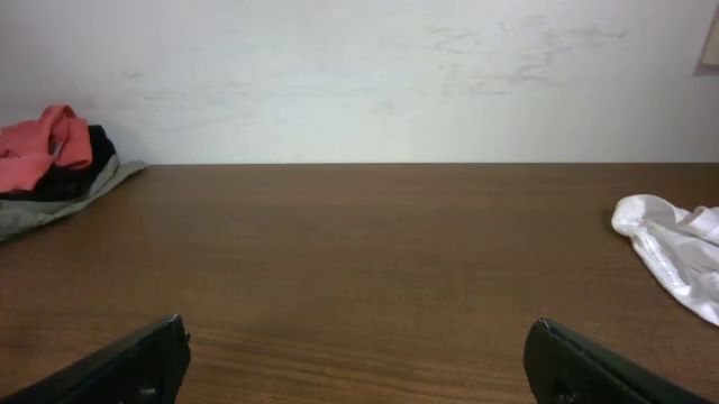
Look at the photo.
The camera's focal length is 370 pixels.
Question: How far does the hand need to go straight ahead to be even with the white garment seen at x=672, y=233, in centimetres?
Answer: 24.8 cm

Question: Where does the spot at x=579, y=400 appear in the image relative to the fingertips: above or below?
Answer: below

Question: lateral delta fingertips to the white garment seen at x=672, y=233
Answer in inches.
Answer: 12.5 in to the right

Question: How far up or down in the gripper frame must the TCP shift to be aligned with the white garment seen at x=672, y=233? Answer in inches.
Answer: 4.3 in down

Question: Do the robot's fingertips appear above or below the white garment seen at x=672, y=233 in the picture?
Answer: below

